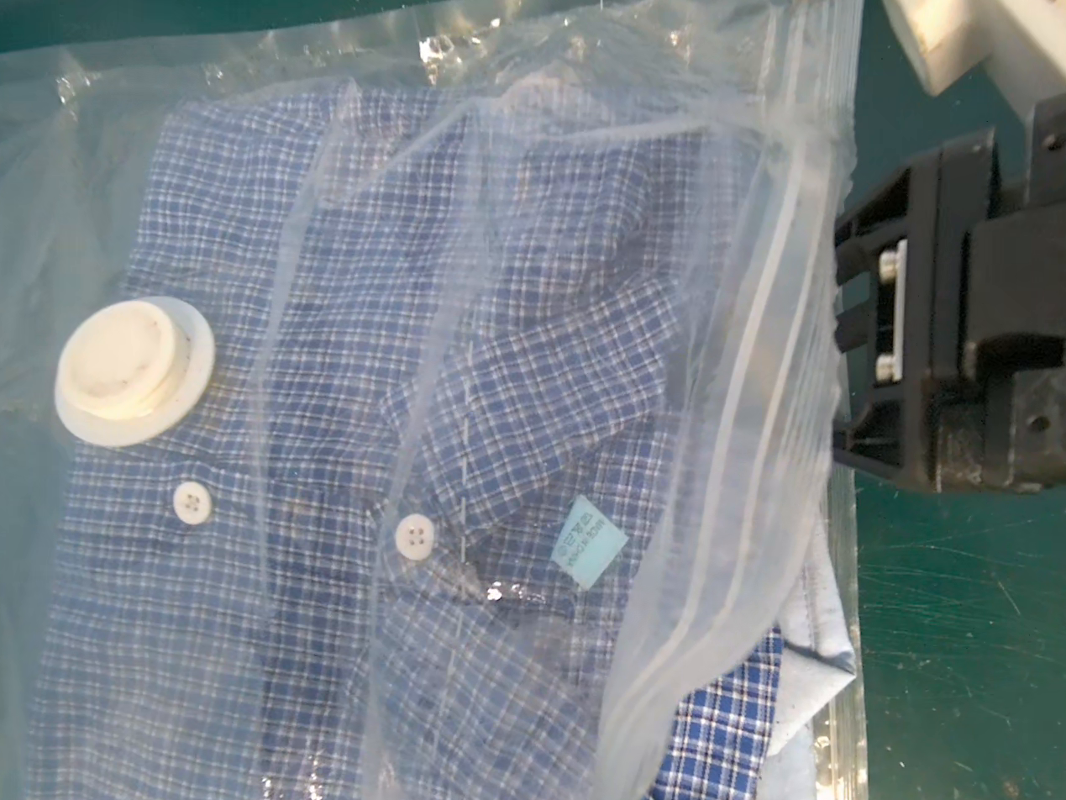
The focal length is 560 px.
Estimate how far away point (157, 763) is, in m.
0.20
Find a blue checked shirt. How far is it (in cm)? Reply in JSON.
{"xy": [307, 771], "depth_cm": 20.2}
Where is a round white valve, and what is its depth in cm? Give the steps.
Location: (139, 355)
Edges: (118, 302), (150, 439)
Size in the image = √((150 − 118)² + (439 − 302)²) = 141 px
True size ≈ 5.3 cm
Distance = focal length × true size ÷ size in the image = 560 × 5.3 ÷ 141 = 21.0 cm
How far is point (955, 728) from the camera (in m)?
0.20
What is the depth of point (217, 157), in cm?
26.6
